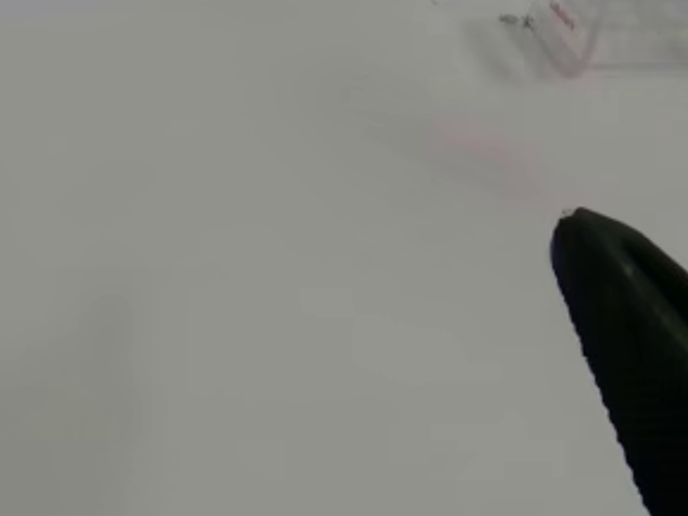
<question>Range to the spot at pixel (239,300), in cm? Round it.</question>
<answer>Along the camera's viewing axis, the spot at pixel (239,300) is 32 cm out.</answer>
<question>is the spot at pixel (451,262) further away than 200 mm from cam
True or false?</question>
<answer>True</answer>
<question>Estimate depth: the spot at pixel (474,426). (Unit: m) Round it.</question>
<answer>The spot at pixel (474,426) has a depth from the camera of 0.29 m.</answer>
